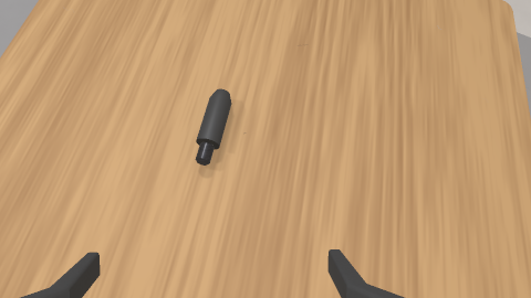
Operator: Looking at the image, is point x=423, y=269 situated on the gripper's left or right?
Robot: Right
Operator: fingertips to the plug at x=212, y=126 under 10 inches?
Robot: Yes
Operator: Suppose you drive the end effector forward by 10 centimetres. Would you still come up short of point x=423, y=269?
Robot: No
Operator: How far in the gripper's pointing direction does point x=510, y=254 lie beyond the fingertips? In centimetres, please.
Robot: Roughly 8.0 centimetres
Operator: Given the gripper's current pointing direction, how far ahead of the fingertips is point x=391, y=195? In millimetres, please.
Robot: Roughly 101 millimetres
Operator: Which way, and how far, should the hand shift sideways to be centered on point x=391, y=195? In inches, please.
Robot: Right 4.2 inches
